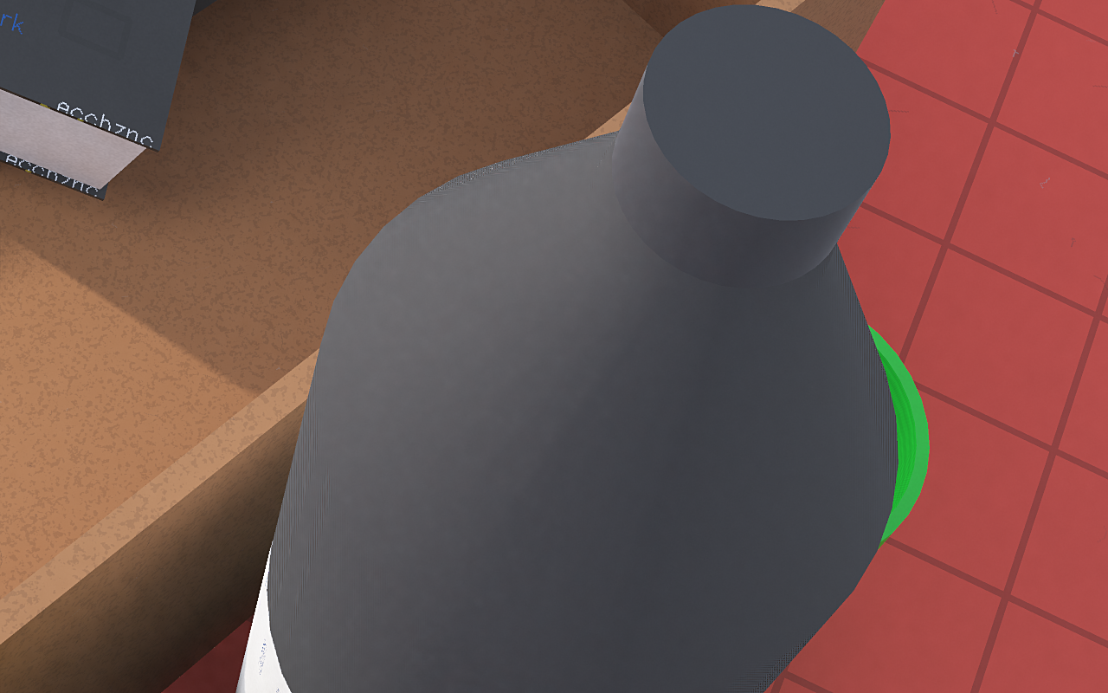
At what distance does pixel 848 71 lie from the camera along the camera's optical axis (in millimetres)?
260

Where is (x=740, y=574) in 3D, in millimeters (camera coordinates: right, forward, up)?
(25, 295, -31)

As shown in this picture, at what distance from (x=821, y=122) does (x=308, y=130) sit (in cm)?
36.7

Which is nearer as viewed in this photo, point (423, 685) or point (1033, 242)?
point (423, 685)

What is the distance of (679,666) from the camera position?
0.30 m

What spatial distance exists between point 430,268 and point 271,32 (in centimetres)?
33.4

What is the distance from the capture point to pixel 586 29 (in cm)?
64.3

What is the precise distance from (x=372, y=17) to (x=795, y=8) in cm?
16.1

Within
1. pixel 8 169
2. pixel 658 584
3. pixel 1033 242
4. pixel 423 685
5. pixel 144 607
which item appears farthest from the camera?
pixel 1033 242

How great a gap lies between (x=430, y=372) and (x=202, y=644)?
25.0 centimetres

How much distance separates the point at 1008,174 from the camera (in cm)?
65.4

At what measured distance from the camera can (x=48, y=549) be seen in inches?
21.07

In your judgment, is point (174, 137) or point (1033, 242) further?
point (1033, 242)

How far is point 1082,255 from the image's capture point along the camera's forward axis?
646 millimetres

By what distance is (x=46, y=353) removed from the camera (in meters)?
0.56

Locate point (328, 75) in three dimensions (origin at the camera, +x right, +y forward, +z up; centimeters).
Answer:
(-6.4, 61.7, 7.6)

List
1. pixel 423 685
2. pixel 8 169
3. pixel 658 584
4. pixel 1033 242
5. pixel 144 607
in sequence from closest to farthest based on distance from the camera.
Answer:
pixel 658 584 → pixel 423 685 → pixel 144 607 → pixel 8 169 → pixel 1033 242

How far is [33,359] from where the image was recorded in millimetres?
558

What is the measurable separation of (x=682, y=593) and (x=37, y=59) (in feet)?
0.76

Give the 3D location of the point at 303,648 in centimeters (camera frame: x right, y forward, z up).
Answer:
(-4.1, 35.5, -4.9)

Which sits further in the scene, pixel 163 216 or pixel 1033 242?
pixel 1033 242

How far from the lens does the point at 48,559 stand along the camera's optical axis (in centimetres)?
53.4

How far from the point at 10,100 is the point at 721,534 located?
0.777ft
